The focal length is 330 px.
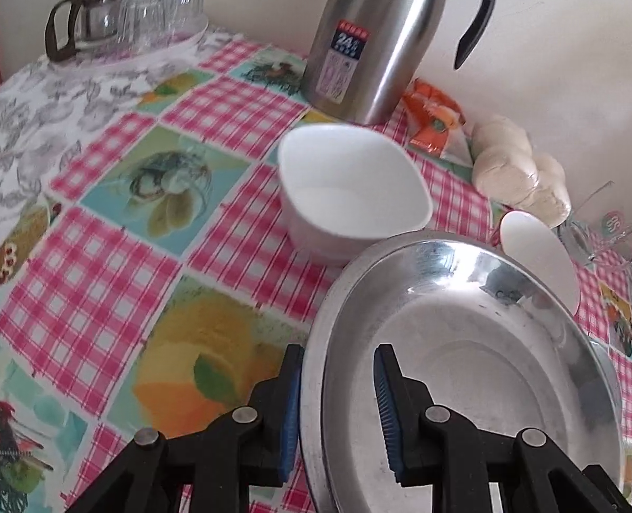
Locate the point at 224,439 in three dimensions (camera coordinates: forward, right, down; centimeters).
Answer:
(6.6, -2.2, 4.3)

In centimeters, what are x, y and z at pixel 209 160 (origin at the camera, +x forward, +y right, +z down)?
(27.7, -9.8, -8.8)

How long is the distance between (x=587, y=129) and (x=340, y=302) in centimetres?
54.6

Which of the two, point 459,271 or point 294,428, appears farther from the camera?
point 459,271

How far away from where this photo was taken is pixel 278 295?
22.8 cm

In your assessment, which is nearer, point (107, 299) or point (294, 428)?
point (294, 428)

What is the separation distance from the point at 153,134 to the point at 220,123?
71 mm

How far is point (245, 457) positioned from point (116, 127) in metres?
0.336

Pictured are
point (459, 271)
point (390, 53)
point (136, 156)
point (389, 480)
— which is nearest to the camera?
point (389, 480)

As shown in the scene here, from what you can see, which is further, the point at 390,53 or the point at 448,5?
the point at 448,5

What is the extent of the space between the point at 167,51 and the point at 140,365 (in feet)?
1.333

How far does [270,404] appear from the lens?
0.082 m

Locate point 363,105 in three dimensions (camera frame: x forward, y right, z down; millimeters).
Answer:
(344, 53, -175)

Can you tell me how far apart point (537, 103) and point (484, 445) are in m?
0.527

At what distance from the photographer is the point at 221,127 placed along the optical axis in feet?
0.985

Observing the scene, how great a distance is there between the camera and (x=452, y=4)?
326 mm

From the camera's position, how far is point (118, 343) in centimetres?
17.9

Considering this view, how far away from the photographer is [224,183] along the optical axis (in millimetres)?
268

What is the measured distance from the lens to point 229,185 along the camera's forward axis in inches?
10.56

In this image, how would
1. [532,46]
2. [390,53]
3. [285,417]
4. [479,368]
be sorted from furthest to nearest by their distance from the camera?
[532,46], [390,53], [479,368], [285,417]

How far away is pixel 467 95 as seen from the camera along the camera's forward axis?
428mm

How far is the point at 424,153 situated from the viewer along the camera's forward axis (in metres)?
0.369

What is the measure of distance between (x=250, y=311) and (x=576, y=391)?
9.21 inches
